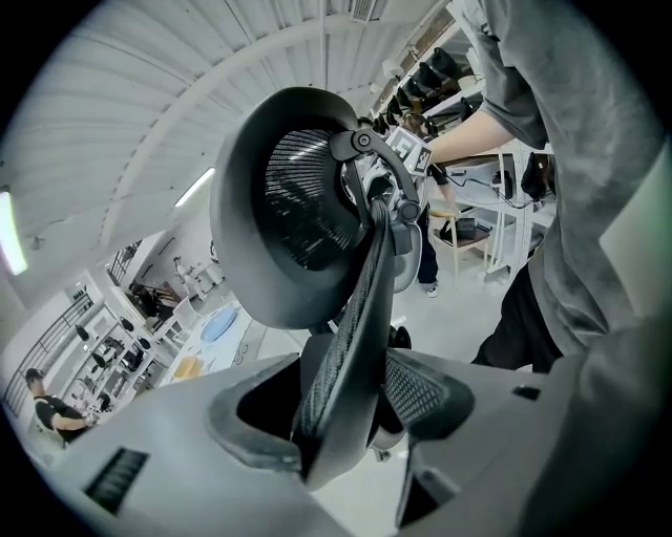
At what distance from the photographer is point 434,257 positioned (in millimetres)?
1176
